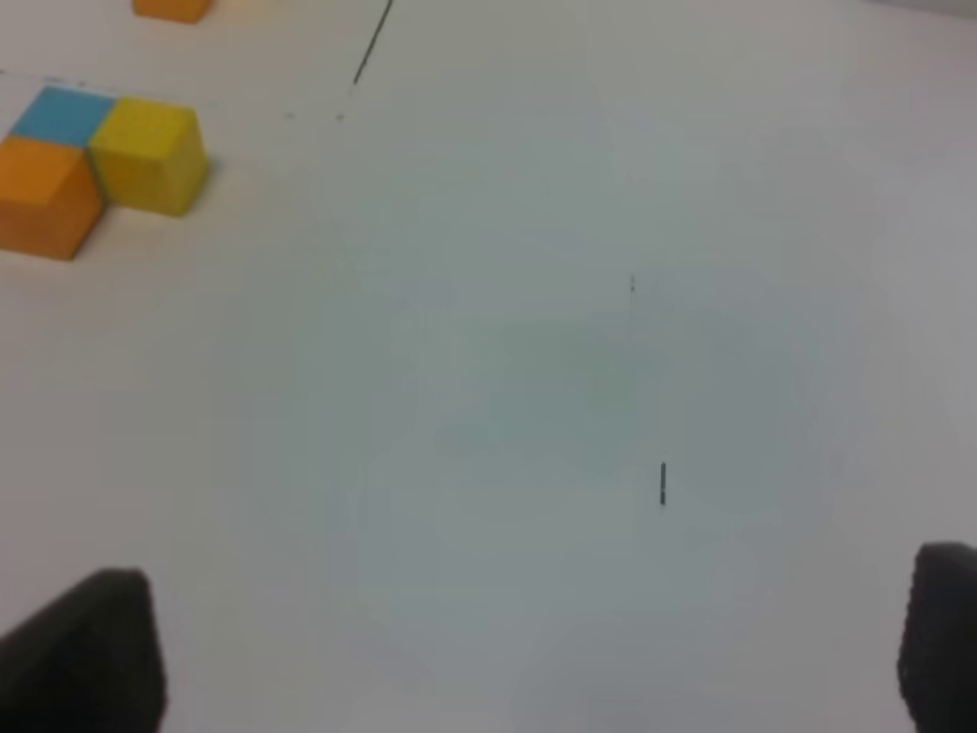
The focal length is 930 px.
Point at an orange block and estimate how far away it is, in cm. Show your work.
Location: (52, 205)
Endpoints: (51, 144), (51, 257)
Size in pixels = 257 - 144 = 113 px
True size ≈ 5.7 cm
Distance from the camera = focal length * true size / size in pixels = 930 * 5.7 / 113 = 46.9 cm
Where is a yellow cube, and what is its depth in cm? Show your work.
Location: (147, 145)
Endpoints: (88, 144), (209, 167)
Size in pixels = sqrt((209 - 88)^2 + (167 - 144)^2) = 123 px
True size ≈ 6.4 cm
Distance from the camera = focal length * true size / size in pixels = 930 * 6.4 / 123 = 48.4 cm
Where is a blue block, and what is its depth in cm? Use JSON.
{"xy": [63, 115], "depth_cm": 48.6}
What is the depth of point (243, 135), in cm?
55.0
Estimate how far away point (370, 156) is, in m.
0.548
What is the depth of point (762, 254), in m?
0.521
